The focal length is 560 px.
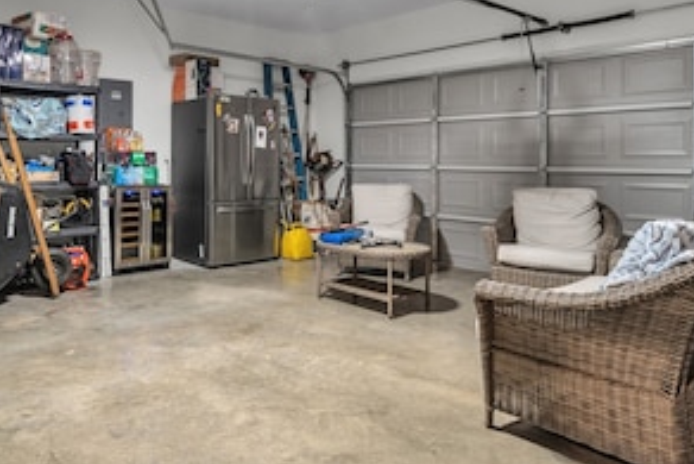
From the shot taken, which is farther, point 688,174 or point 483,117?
point 483,117

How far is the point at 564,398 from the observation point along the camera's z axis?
2262 millimetres

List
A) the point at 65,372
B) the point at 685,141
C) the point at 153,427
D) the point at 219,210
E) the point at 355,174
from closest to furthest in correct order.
the point at 153,427 → the point at 65,372 → the point at 685,141 → the point at 219,210 → the point at 355,174

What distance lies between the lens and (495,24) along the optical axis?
563 cm

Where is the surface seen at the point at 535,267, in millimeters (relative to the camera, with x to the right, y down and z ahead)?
(1314, 221, 4379)

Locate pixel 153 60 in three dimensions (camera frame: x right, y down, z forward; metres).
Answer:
(-2.11, -1.85, 5.55)

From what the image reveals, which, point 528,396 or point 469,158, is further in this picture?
point 469,158

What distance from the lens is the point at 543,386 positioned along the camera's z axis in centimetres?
231

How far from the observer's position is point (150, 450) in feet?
6.92

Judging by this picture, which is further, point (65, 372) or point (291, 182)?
point (291, 182)

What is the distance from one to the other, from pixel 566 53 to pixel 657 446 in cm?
398

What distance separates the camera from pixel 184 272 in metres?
5.50

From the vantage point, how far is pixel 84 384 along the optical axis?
2654 millimetres

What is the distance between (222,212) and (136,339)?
8.23ft

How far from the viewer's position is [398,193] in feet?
17.4

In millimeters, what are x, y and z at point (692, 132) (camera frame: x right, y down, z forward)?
(2577, -812, 4677)

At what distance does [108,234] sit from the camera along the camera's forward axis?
5147mm

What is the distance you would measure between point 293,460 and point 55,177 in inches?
146

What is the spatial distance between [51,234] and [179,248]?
1630mm

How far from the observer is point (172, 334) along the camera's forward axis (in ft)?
11.4

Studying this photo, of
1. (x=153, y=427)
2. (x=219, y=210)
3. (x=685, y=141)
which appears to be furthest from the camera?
(x=219, y=210)

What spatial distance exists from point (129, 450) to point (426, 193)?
4.72 meters

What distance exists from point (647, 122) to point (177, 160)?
4.41 m
